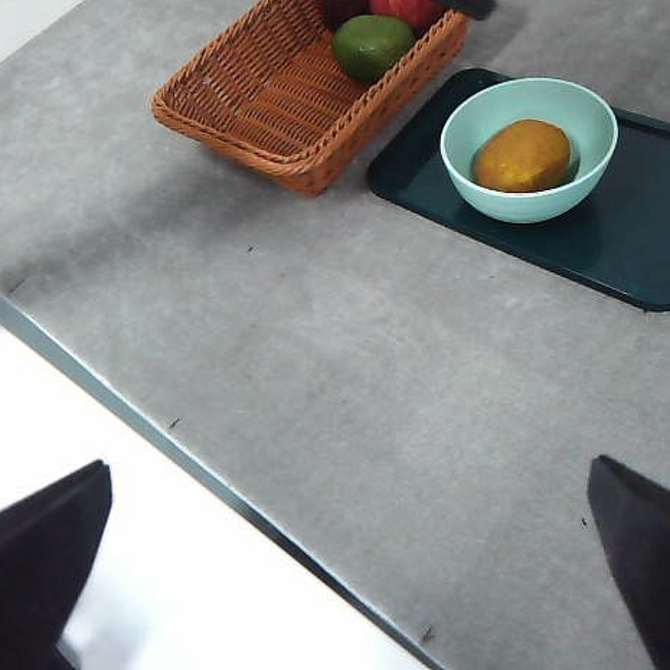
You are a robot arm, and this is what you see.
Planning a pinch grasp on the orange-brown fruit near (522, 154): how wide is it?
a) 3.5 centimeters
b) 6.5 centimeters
b) 6.5 centimeters
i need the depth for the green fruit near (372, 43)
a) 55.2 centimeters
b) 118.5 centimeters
a) 55.2 centimeters
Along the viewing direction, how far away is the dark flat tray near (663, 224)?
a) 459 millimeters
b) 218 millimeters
a) 459 millimeters
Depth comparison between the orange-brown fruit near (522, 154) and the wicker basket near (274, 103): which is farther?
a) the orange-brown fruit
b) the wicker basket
b) the wicker basket
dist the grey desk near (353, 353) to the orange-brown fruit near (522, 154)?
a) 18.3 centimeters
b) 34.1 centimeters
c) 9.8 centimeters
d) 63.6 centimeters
a) 18.3 centimeters
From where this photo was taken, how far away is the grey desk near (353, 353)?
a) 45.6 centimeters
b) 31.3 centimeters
a) 45.6 centimeters
